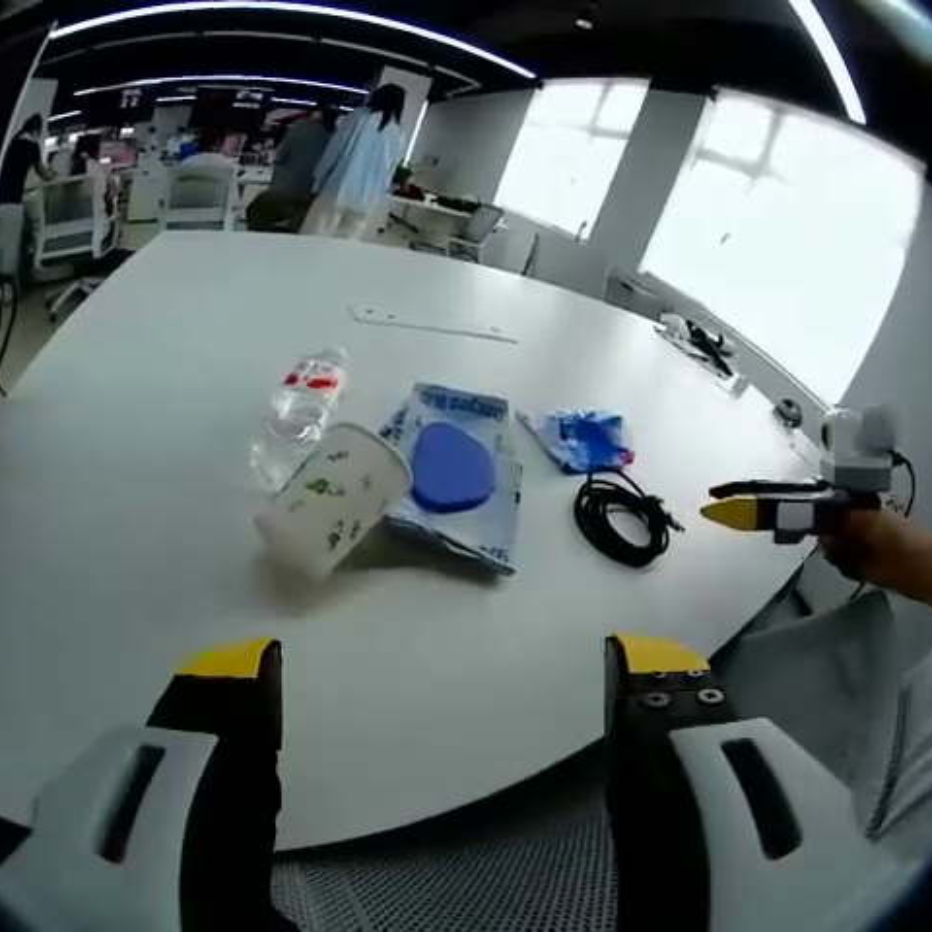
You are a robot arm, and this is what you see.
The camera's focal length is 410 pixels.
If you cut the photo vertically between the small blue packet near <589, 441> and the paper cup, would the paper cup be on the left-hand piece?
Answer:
yes
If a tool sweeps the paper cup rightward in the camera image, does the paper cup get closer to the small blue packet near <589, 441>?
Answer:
yes
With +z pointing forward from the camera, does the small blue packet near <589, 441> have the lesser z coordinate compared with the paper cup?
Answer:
no
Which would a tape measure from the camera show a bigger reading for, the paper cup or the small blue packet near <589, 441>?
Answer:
the small blue packet
